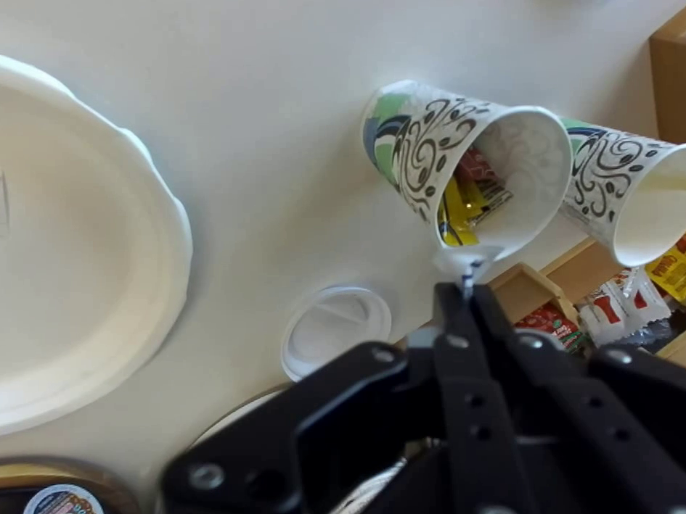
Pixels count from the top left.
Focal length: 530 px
[request] Which is the closer of the two, pixel <276, 173> or pixel <429, 462>?
Options: pixel <429, 462> | pixel <276, 173>
[reply] pixel <429, 462>
[request] Report the point-to-point distance between pixel <528, 36> and the white packet at <467, 264>.
Options: 27.4 cm | 43.3 cm
[reply] 27.4 cm
[request] Is the white packet at <467, 264> further back in the scene than pixel <24, 151>?
Options: No | Yes
[reply] No
[request] Can you tell how far the patterned cup at <437, 154> is from the camera?
Options: 26.2 cm | 18.7 cm | 9.5 cm | 13.3 cm
[reply] 26.2 cm
[request] What depth would a depth sensor at the camera report for pixel <621, 469>?
Options: 7.6 cm | 13.5 cm | 4.3 cm
[reply] 7.6 cm
[request] Pixel <676, 187> or pixel <581, 296>: which one is nearer the camera?
Options: pixel <581, 296> | pixel <676, 187>
[reply] pixel <676, 187>
